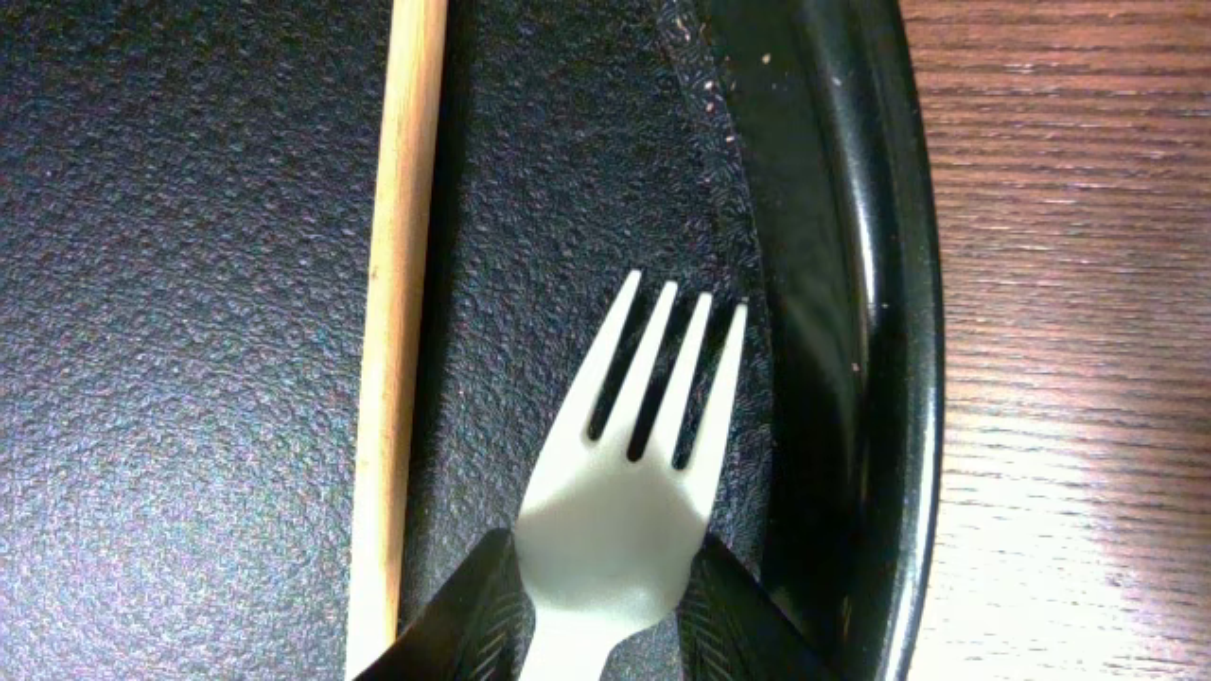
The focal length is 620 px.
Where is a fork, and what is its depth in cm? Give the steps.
Position in the image: (634, 494)
Edge pixels: (537, 461), (708, 517)
Size in the image = √((708 - 537)² + (517 - 461)²) = 180 px
Real size ≈ 2.6 cm
Distance = focal length × real size / size in the image = 620 × 2.6 / 180 = 9.0 cm
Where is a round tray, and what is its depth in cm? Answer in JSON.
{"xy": [890, 284], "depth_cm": 7.5}
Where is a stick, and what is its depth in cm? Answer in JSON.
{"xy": [396, 324], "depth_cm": 9.1}
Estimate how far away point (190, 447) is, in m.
0.108
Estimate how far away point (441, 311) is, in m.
0.095
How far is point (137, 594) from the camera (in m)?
0.118
